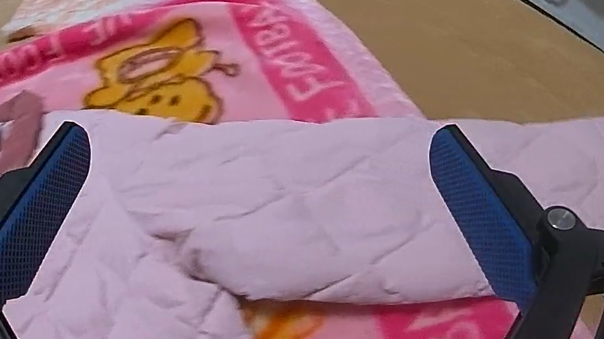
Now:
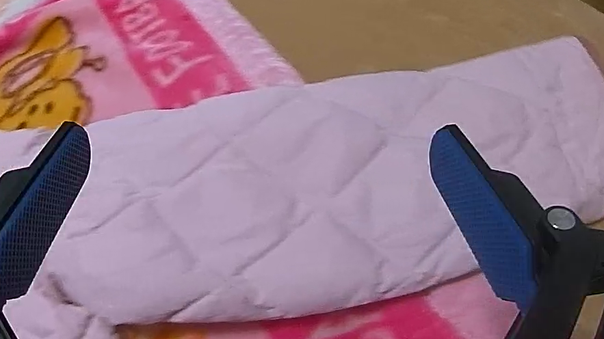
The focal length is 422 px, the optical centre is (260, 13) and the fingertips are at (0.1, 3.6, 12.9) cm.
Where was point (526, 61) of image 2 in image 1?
[600, 129]
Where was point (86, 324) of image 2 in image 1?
[214, 299]
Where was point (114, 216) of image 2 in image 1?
[264, 205]
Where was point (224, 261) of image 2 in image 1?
[362, 252]
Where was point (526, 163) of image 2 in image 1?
[592, 205]
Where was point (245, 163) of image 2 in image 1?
[382, 176]
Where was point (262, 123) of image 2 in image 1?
[395, 145]
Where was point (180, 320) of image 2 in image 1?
[318, 298]
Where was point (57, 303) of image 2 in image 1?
[187, 277]
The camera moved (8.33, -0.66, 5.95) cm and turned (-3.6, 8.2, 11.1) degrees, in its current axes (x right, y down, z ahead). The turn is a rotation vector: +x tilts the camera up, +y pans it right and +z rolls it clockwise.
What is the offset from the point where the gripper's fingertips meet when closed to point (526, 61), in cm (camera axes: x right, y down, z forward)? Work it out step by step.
Same point in image 1: (600, 129)
Lens distortion: too large to triangulate
Depth ≈ 27.7 cm
Right of the camera ≈ 20.5 cm
Down from the camera ≈ 3.7 cm
From the fingertips = (right, down, depth) - fingertips = (20.5, 3.7, 27.7) - (0.1, 3.6, 12.9) = (20.4, 0.1, 14.8) cm
Is that point where the fingertips would close? no
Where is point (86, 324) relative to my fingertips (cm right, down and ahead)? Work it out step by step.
Same point in image 1: (214, 299)
Lens distortion: too large to triangulate
Depth ≈ 20.1 cm
Right of the camera ≈ -11.4 cm
Down from the camera ≈ 20.4 cm
From the fingertips = (right, down, depth) - fingertips = (-11.4, 20.4, 20.1) - (0.1, 3.6, 12.9) = (-11.5, 16.8, 7.2) cm
Is that point where the fingertips would close? no
